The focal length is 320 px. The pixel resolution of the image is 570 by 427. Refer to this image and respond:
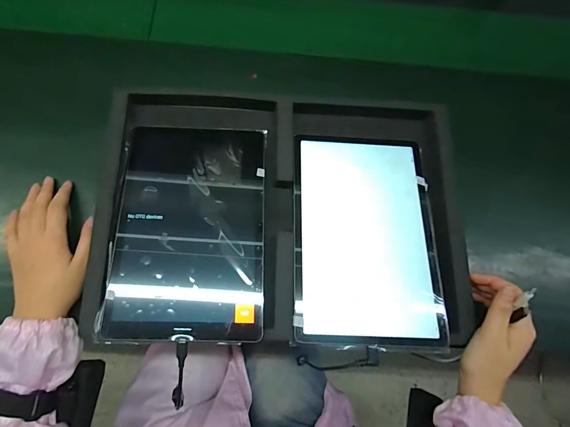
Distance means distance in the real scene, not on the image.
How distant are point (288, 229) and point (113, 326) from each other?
0.705ft

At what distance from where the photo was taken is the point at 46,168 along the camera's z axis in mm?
956

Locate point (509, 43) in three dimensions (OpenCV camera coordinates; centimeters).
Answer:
(34.1, -26.2, 53.2)

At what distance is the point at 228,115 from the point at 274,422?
17.70 inches

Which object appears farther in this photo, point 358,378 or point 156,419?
point 358,378

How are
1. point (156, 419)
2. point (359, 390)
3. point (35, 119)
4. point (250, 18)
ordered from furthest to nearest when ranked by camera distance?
point (359, 390)
point (35, 119)
point (250, 18)
point (156, 419)

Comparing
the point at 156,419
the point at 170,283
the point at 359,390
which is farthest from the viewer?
the point at 359,390

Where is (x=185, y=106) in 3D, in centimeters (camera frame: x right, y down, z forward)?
(-13.6, -14.5, 42.7)

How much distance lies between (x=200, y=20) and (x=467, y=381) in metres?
0.615

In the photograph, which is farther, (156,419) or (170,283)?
(156,419)

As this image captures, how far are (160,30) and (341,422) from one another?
675 mm

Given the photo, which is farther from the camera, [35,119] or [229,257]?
[35,119]

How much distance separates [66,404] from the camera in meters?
0.321

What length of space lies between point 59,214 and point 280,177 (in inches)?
10.26

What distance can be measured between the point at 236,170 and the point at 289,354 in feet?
1.065

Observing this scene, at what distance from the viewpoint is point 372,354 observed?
35.2 centimetres

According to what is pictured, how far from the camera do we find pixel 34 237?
338 millimetres

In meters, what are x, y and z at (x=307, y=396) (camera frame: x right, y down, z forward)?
(0.032, 0.287, 0.511)

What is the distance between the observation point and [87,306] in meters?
0.325

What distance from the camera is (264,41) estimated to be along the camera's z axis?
56.3 centimetres

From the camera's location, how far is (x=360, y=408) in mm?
1057

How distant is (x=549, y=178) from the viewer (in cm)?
67.4

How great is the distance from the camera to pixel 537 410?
3.854 feet
